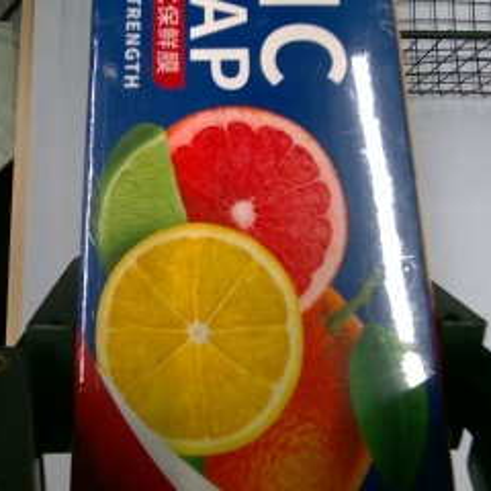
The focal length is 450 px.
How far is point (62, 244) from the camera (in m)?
0.279
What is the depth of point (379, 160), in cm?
7.7
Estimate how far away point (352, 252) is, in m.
0.073
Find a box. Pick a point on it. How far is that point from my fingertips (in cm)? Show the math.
Where the fingertips would meet: at (228, 271), depth ≈ 11.2 cm
Box: at (258, 385), depth ≈ 7.0 cm
Ahead = object depth - fingertip depth = 7.0 - 11.2 = -4.2 cm
Right of the fingertips ≈ 0.1 cm
Down from the fingertips ≈ 1.5 cm
Distance = sqrt(ahead^2 + right^2 + down^2) = sqrt((-4.2)^2 + 0.1^2 + 1.5^2) = 4.5 cm
